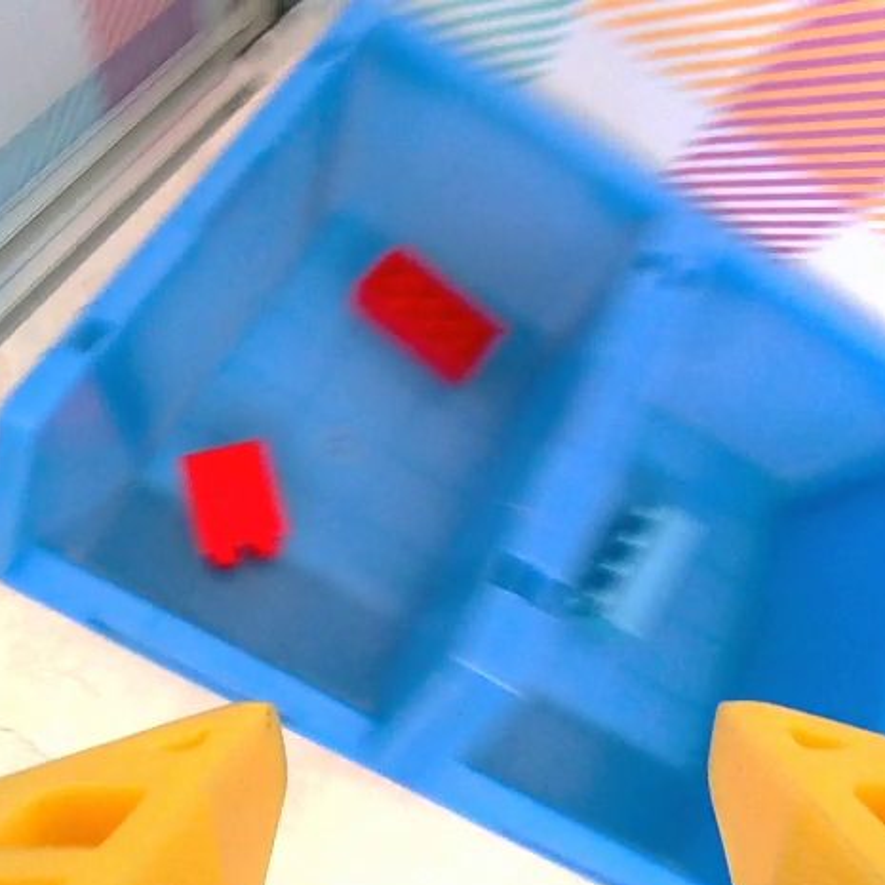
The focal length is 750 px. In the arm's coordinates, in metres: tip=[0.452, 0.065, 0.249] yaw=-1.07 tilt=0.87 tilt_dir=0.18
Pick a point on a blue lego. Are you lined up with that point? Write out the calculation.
Blue lego: pixel (699, 493)
Where the gripper would land if it went straight down: (309, 738)
Gap right in the picture ≈ 0.196 m
Gap up in the picture ≈ 0.119 m
Picture right, in the arm's axes = (cos(yaw), sin(yaw)) = (cos(-1.07), sin(-1.07)) = (0.480, -0.877)
Picture up, in the arm's axes = (-sin(yaw), cos(yaw)) = (0.877, 0.480)
Move = gap right * picture right + gap up * picture up = 0.196 * (0.480, -0.877) + 0.119 * (0.877, 0.480) = (0.198, -0.115) m
Goal = tip + move = (0.452, 0.065) + (0.198, -0.115) = (0.650, -0.050) m
Distance to move = sqrt(0.198^2 + (-0.115)^2) = 0.229 m
Lined up (within 0.02 m)? 0.229 >= 0.02, so no
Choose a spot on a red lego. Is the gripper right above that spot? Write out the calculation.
Red lego: pixel (408, 299)
Where the gripper would land if it went straight down: (309, 738)
Gap right in the picture ≈ 0.033 m
Gap up in the picture ≈ 0.189 m
Picture right, in the arm's axes = (cos(yaw), sin(yaw)) = (cos(-1.07), sin(-1.07)) = (0.480, -0.877)
Picture up, in the arm's axes = (-sin(yaw), cos(yaw)) = (0.877, 0.480)
Move = gap right * picture right + gap up * picture up = 0.033 * (0.480, -0.877) + 0.189 * (0.877, 0.480) = (0.182, 0.062) m
Goal = tip + move = (0.452, 0.065) + (0.182, 0.062) = (0.634, 0.127) m
Distance to move = sqrt(0.182^2 + 0.062^2) = 0.192 m
Lined up (within 0.02 m)? 0.192 >= 0.02, so no
